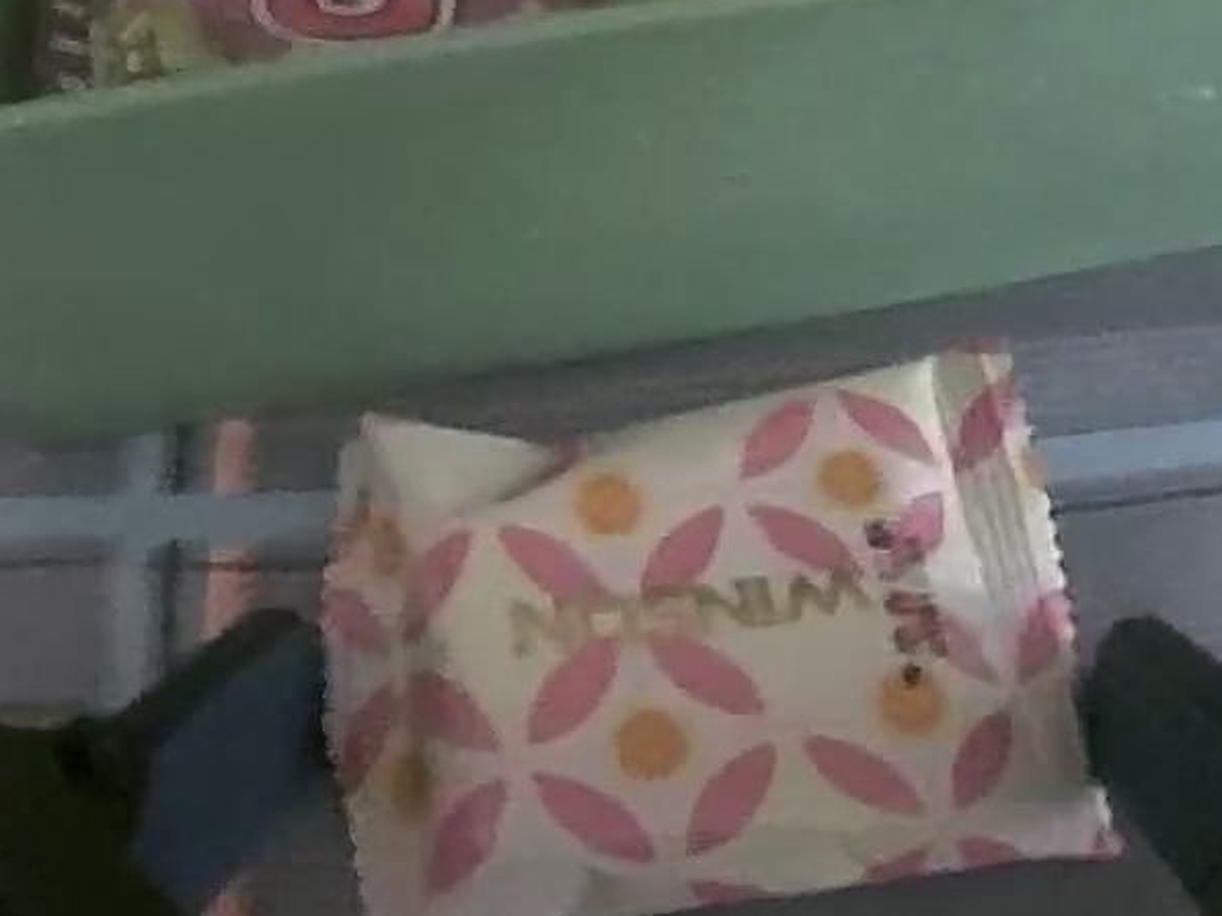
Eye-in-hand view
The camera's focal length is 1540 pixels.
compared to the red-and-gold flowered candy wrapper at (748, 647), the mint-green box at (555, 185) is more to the left in this shot.
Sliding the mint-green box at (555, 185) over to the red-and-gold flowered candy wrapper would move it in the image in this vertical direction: down.
